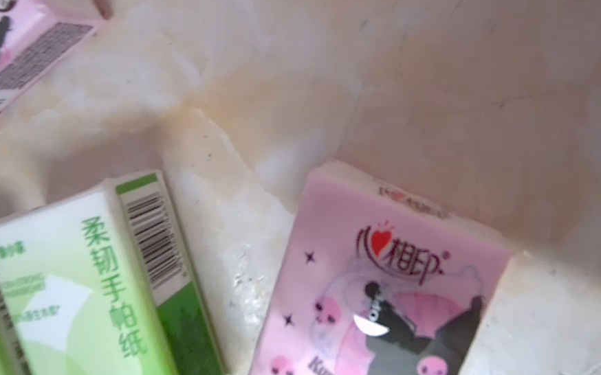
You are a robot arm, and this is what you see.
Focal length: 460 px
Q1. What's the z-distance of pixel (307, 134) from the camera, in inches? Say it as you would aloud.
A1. Six inches

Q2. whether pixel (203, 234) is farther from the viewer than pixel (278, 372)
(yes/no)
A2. Yes

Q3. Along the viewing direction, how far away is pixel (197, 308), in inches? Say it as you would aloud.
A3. Six inches

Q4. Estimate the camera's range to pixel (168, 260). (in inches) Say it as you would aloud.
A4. Six inches

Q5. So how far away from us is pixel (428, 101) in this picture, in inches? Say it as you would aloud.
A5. Five inches

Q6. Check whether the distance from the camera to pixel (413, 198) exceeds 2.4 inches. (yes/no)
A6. Yes

